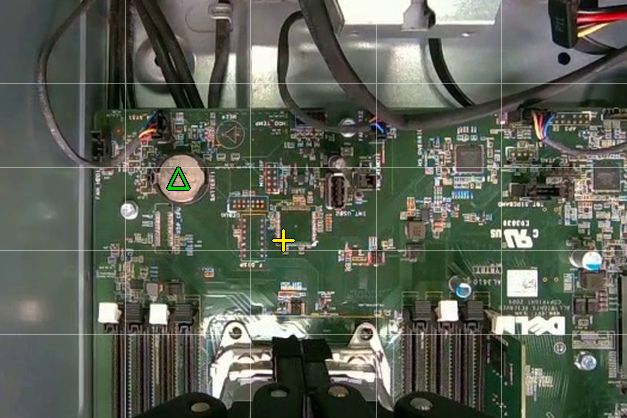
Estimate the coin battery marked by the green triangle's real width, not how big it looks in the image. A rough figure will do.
22 millimeters.

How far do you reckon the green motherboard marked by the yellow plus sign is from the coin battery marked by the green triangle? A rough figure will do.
52 millimeters.

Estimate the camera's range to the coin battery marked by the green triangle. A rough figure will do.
199 millimeters.

